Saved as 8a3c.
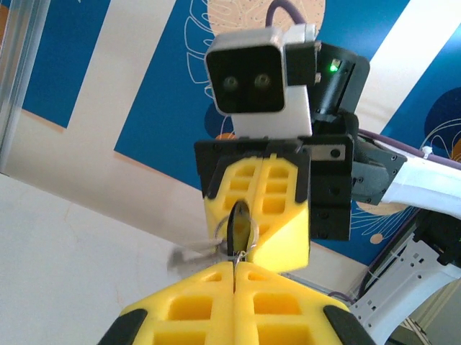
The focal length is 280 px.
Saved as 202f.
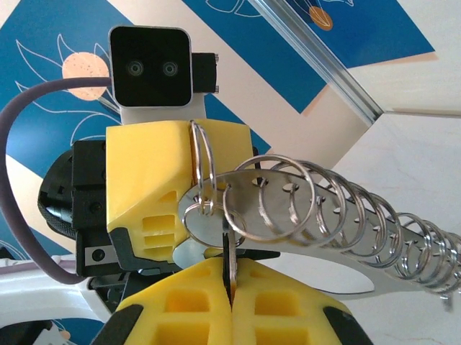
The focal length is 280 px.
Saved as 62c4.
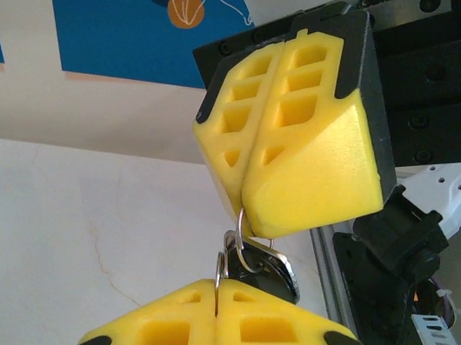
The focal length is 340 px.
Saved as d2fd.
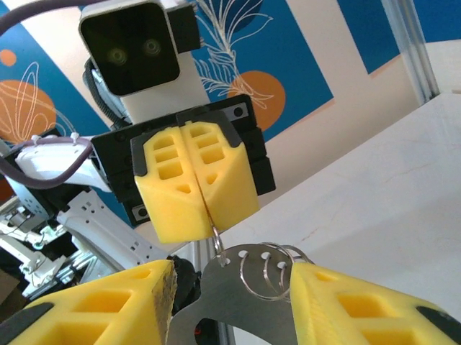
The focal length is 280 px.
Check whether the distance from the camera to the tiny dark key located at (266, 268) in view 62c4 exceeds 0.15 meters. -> no
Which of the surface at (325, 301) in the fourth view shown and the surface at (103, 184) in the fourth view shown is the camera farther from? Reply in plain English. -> I'd go with the surface at (103, 184) in the fourth view shown.
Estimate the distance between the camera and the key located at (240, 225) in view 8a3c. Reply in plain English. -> 0.126 meters, roughly.
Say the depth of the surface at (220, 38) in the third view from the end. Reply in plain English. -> Its depth is about 0.643 meters.
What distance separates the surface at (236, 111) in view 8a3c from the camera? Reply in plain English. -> 0.172 meters.
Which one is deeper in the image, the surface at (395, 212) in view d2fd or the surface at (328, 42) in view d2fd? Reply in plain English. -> Looks like the surface at (328, 42) in view d2fd.
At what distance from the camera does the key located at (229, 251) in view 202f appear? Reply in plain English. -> The key located at (229, 251) in view 202f sits about 0.080 meters away.
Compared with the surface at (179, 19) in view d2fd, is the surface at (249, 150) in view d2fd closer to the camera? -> no
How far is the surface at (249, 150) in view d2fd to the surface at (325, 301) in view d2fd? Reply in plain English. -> They're about 0.126 meters apart.
